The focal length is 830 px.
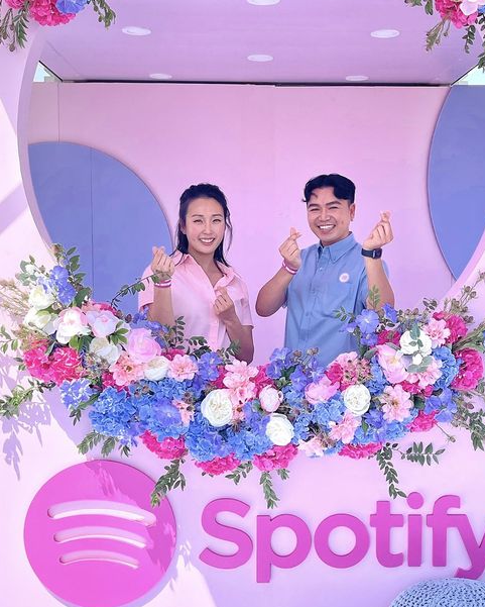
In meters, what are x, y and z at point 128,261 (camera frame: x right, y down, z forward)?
(-0.76, -0.28, 5.57)

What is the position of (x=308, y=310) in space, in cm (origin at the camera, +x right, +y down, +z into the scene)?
(31, 3, 393)

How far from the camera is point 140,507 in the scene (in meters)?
2.96

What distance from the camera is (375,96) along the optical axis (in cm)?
559

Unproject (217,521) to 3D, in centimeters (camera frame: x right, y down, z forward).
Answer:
(-9, 79, 298)

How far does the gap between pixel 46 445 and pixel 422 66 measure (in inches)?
138

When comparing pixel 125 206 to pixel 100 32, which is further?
pixel 125 206

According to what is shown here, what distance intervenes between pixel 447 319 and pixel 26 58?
1.67 metres

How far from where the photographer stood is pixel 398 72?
5.35 meters

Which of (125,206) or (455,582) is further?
(125,206)

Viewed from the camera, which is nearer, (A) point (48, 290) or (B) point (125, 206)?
(A) point (48, 290)

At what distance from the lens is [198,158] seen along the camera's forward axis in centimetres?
556

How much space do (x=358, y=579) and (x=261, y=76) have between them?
354 centimetres

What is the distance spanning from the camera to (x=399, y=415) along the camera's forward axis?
2.64 meters

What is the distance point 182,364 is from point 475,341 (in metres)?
1.00

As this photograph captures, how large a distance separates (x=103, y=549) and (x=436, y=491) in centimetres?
123

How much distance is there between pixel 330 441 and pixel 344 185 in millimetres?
1976

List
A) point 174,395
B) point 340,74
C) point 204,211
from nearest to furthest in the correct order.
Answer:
point 174,395
point 204,211
point 340,74

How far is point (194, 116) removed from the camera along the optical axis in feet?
18.3

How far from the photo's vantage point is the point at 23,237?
9.58ft

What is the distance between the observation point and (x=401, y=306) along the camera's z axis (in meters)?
5.45

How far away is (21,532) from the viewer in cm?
297

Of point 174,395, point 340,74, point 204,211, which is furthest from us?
point 340,74
